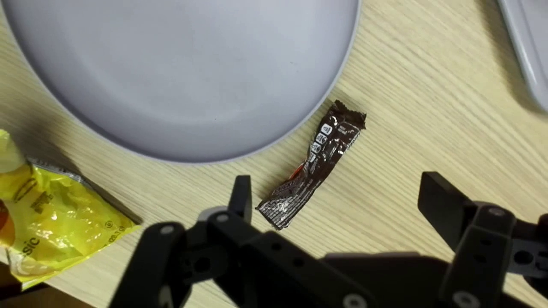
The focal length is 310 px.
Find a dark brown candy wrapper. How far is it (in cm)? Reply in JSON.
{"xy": [341, 125], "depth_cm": 25.2}
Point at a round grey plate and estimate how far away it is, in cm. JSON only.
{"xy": [193, 77], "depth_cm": 25.8}
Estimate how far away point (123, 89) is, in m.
0.26
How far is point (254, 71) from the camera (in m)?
0.25
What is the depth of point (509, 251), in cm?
9.1
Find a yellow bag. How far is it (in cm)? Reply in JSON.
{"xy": [60, 221], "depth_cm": 27.5}
